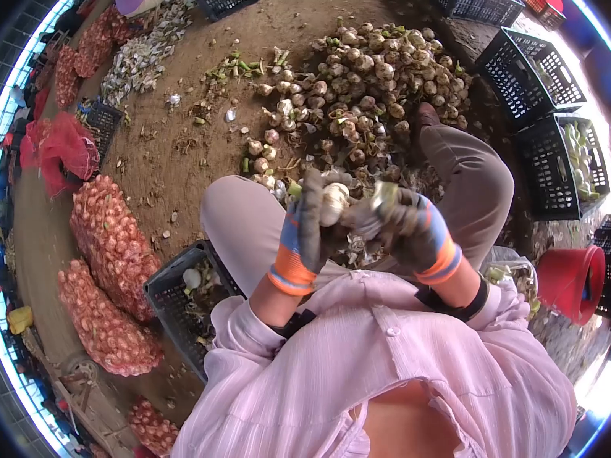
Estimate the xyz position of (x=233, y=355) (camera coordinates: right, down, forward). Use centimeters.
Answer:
(-8.9, 15.8, 25.1)

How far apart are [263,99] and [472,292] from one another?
2.809ft

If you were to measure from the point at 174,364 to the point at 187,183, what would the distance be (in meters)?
0.821

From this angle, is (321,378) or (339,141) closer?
(321,378)

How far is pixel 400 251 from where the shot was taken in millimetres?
256

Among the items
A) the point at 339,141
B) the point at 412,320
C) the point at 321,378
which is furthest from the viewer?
the point at 339,141

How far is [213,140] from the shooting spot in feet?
2.567

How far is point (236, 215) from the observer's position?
399 millimetres

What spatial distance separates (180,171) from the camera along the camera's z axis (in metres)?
0.800

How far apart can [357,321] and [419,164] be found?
1.974 ft

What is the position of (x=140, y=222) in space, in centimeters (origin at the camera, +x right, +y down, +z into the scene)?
(-73.0, -2.7, 85.0)

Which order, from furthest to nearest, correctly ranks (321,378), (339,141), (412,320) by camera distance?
1. (339,141)
2. (412,320)
3. (321,378)

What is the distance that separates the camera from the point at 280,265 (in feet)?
0.849

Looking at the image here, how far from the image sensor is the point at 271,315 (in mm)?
275

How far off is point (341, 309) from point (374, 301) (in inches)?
1.85

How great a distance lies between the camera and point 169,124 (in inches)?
31.81

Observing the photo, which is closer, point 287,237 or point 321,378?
point 321,378

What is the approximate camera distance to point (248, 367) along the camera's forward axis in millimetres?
238

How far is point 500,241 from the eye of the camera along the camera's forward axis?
614mm

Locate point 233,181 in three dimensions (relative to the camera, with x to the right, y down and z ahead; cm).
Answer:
(-13.2, -8.8, 41.1)

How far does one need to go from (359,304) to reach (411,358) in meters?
0.138

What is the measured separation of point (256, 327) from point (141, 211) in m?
0.892
